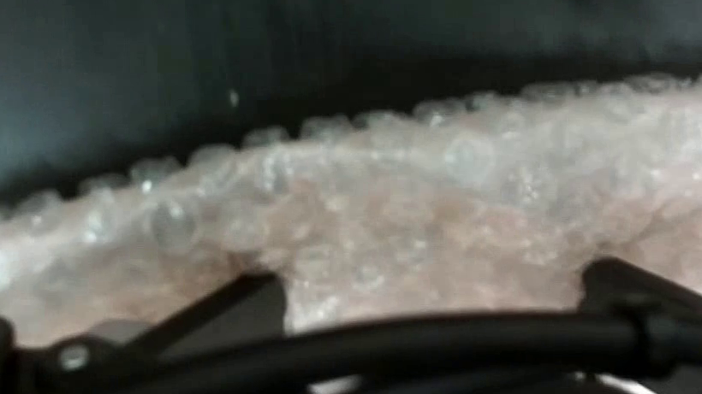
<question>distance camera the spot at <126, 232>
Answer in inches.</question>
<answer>4.9</answer>
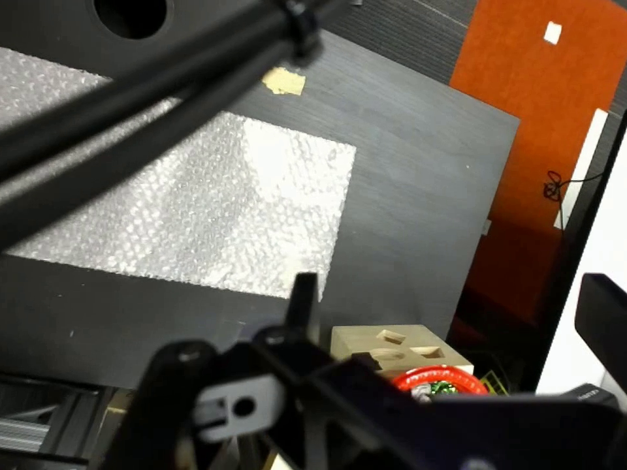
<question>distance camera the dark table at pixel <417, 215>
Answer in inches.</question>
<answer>26.4</answer>
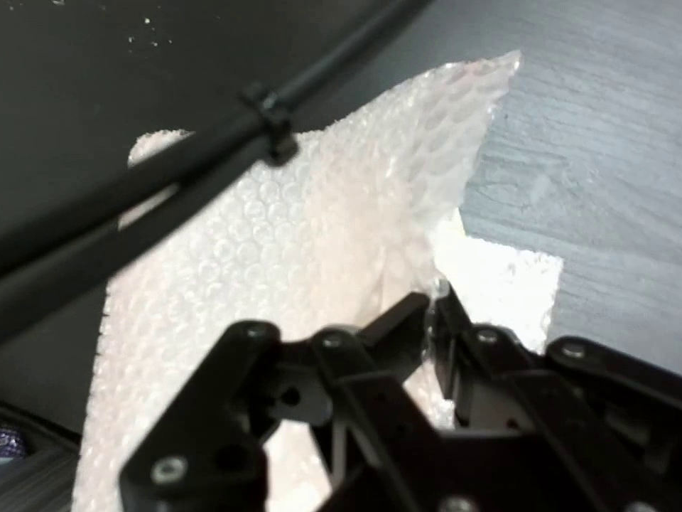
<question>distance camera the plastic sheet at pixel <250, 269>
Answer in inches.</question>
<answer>11.8</answer>
